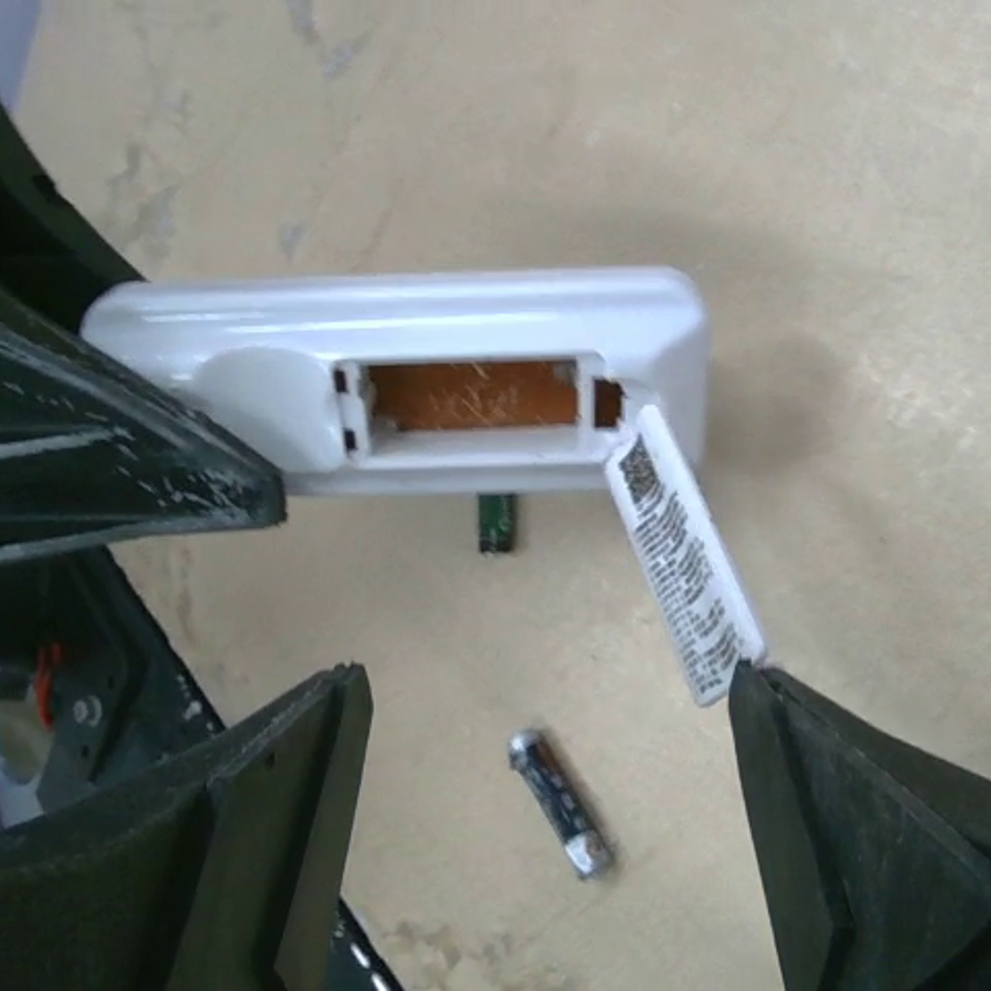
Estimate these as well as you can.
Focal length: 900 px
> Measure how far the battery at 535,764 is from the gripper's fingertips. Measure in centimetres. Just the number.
10.7
